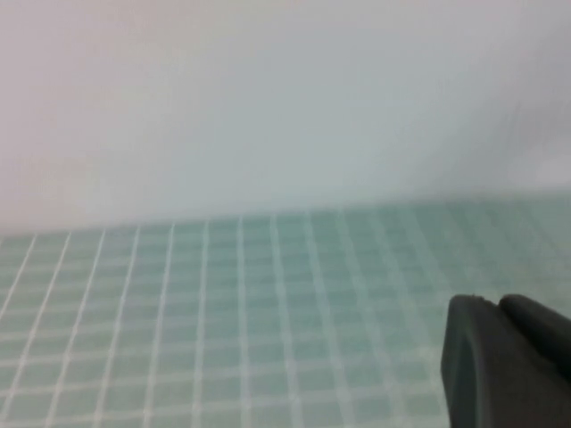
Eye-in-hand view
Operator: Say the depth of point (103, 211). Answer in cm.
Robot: 66.6 centimeters
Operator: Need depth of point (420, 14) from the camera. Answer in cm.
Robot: 54.3 centimeters
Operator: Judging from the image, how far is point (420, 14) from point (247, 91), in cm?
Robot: 19.2 centimeters
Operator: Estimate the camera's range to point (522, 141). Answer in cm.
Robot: 64.2 centimeters
